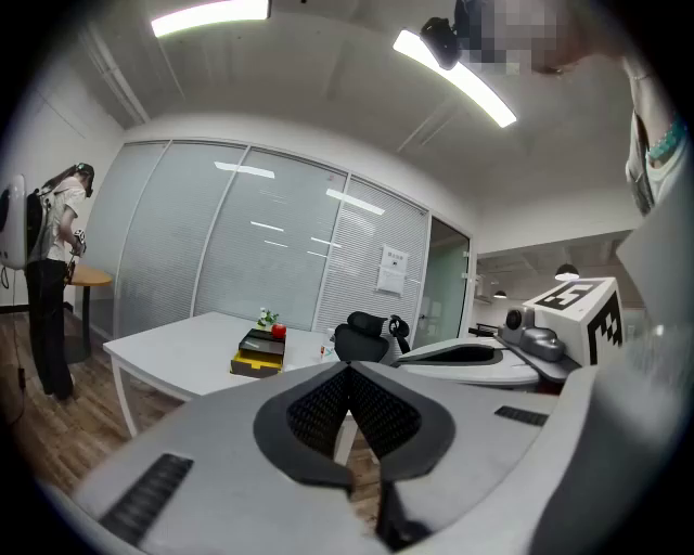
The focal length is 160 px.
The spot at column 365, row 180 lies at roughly 1.648 m from the camera.
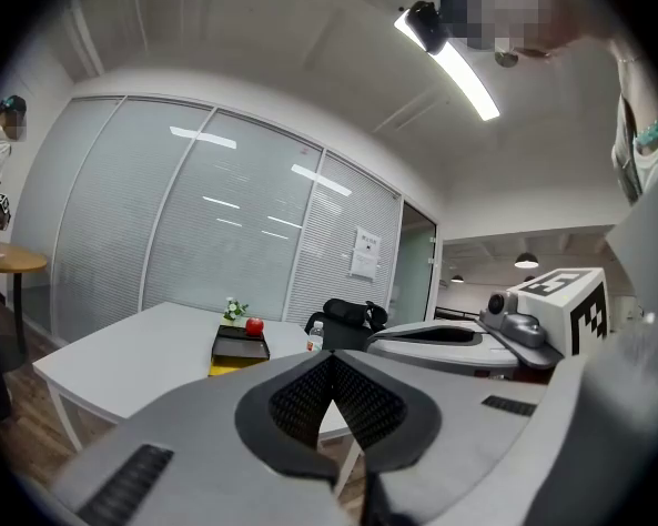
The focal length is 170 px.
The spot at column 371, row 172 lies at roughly 1.721 m from the camera.
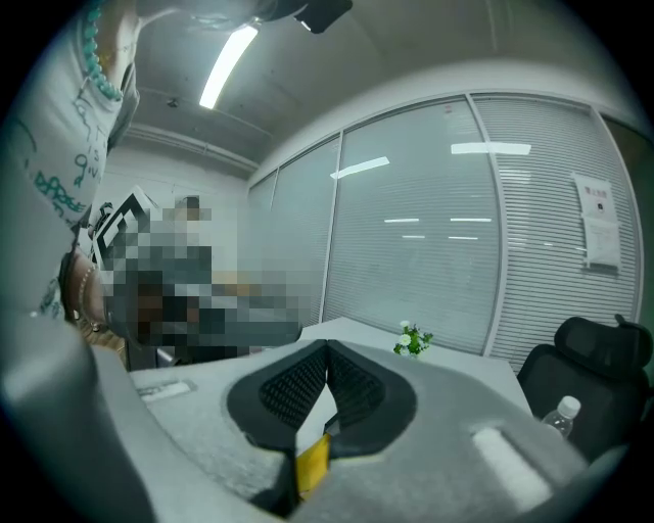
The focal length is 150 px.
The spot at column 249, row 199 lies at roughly 2.628 m from the camera.
